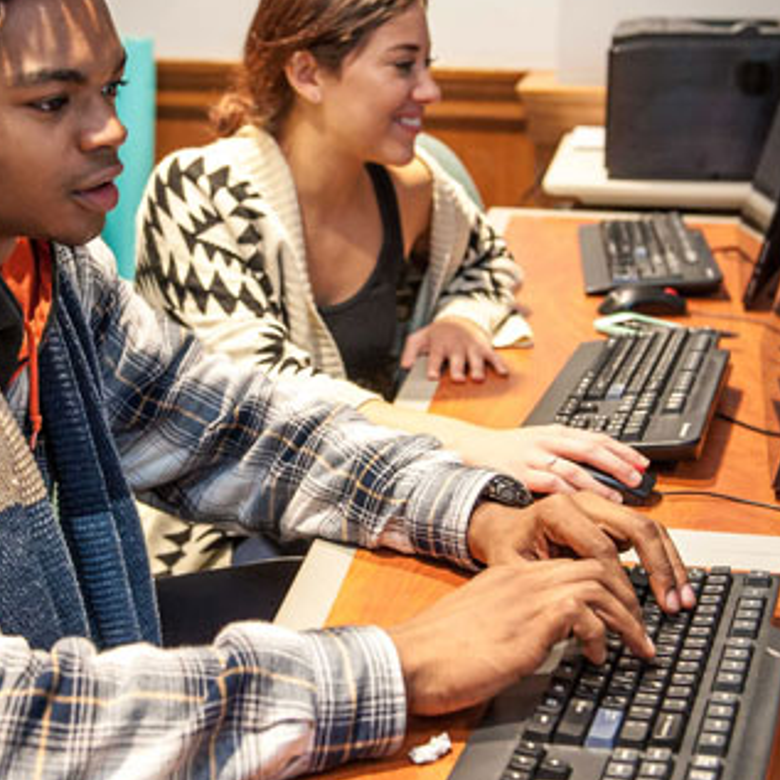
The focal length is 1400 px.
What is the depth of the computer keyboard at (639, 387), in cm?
152.1
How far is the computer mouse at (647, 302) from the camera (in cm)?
197.3
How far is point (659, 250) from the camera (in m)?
2.184
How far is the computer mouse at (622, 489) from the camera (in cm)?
128.8
